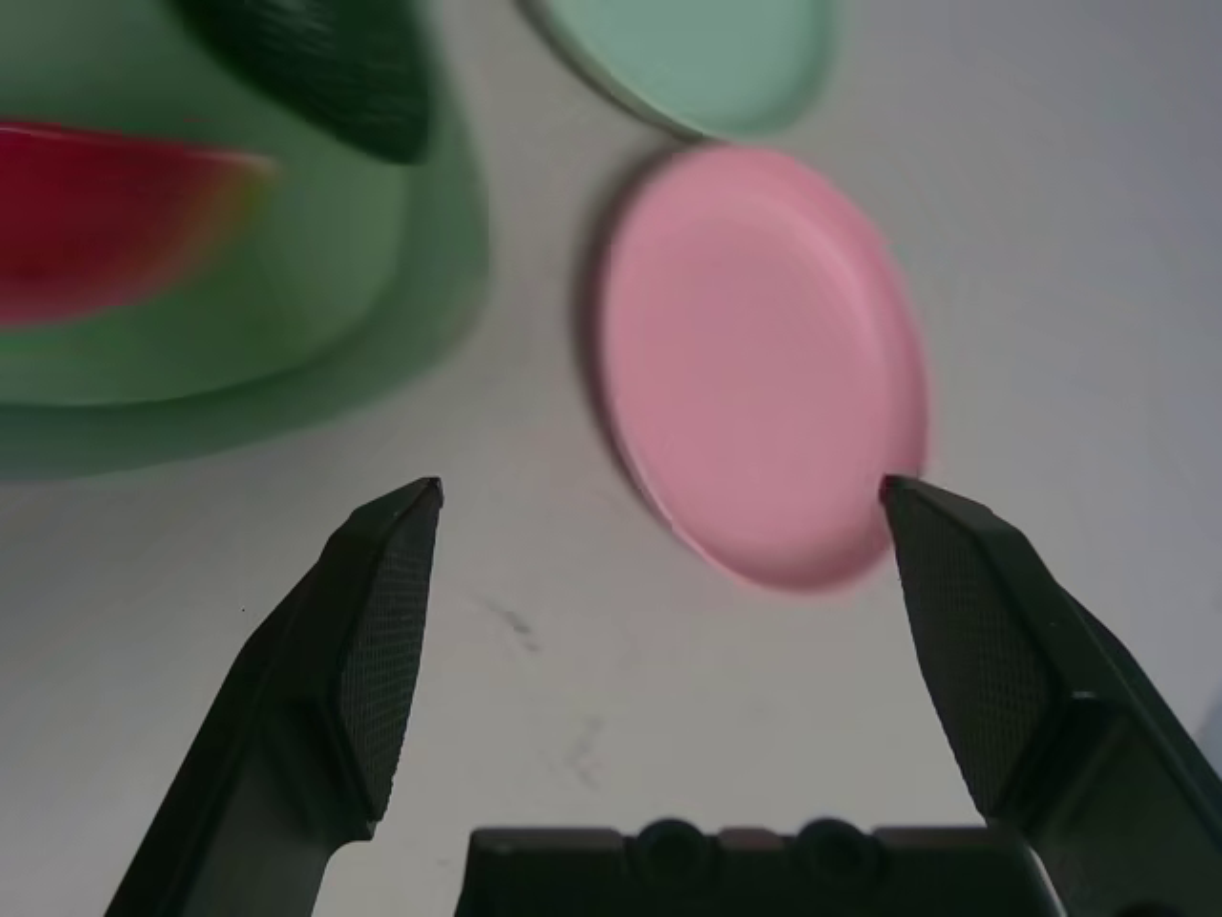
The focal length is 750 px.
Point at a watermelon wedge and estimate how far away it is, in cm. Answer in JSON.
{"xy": [107, 214], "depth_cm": 20.2}
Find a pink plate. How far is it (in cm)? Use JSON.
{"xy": [760, 348], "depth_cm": 32.0}
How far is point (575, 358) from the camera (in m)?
0.278
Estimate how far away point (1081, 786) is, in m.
0.078
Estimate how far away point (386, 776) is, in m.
0.094
